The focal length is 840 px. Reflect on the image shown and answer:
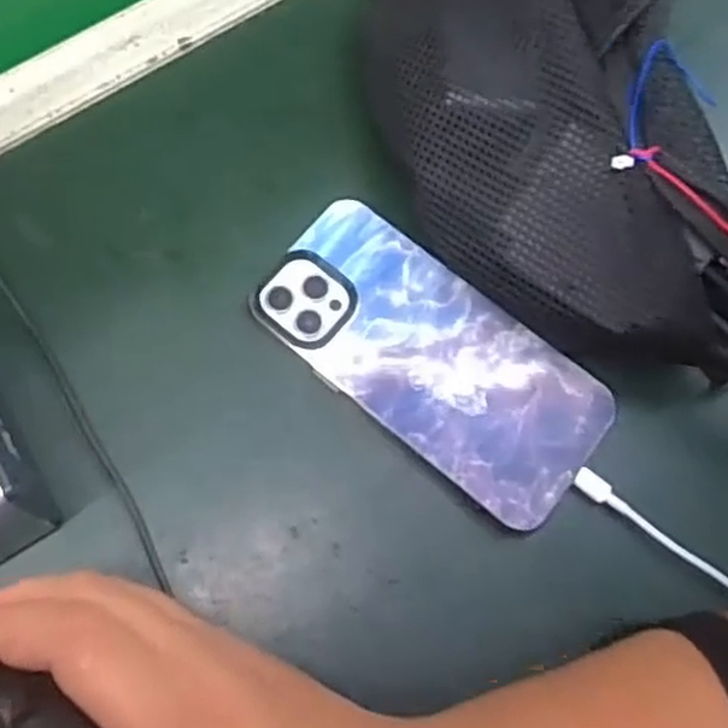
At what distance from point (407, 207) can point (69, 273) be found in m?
0.164

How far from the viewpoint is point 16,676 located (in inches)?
9.43

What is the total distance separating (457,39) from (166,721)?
0.309 meters

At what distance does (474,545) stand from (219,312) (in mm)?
150

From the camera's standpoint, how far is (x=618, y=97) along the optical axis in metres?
0.354

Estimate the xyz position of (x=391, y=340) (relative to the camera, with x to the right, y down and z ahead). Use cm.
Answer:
(1.2, -1.2, 38.7)

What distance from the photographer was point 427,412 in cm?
37.9

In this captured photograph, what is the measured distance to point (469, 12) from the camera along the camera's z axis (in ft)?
1.288

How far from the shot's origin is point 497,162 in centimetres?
37.2

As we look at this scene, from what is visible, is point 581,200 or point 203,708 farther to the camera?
point 581,200

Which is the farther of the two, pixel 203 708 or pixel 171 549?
pixel 171 549

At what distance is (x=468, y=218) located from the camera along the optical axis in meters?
0.377

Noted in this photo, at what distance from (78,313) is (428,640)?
20.4cm

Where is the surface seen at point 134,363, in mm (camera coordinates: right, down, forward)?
(-103, -1, 373)

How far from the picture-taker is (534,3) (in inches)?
15.05

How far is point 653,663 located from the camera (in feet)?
1.024

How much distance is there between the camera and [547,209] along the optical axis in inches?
14.37

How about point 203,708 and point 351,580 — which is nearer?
point 203,708

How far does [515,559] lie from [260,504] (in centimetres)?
11.0

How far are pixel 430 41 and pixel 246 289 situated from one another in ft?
0.491

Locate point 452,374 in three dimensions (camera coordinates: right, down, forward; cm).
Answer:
(3.9, 0.3, 38.7)
